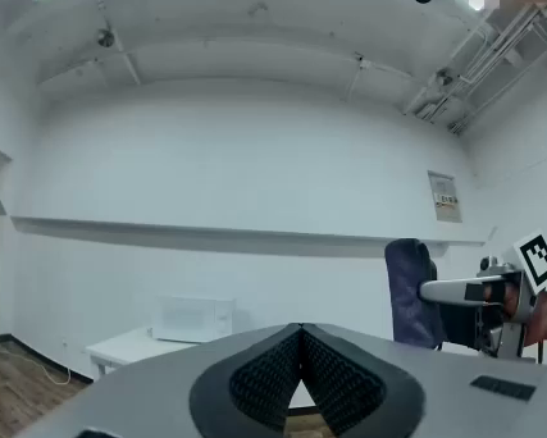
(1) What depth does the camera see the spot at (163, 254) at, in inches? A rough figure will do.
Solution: Estimated at 59 in.
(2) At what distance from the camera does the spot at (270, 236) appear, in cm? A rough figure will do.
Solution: I'd estimate 157 cm.
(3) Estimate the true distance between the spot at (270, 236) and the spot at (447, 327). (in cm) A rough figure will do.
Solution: roughly 142 cm
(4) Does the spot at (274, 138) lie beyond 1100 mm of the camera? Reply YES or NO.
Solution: YES
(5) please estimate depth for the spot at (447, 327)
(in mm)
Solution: Approximately 171 mm.
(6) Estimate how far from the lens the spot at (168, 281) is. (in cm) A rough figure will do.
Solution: 143 cm, roughly.
